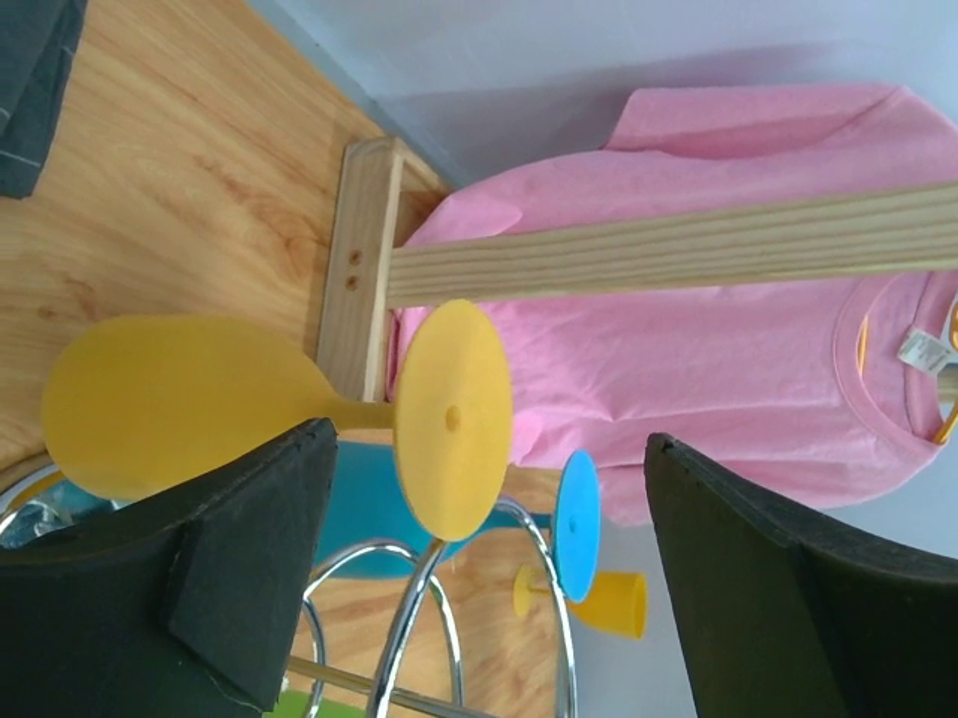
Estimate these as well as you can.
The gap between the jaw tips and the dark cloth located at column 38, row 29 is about 29 centimetres.
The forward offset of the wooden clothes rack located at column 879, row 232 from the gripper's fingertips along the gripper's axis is 19 centimetres.
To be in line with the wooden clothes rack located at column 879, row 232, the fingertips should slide 22 centimetres right.
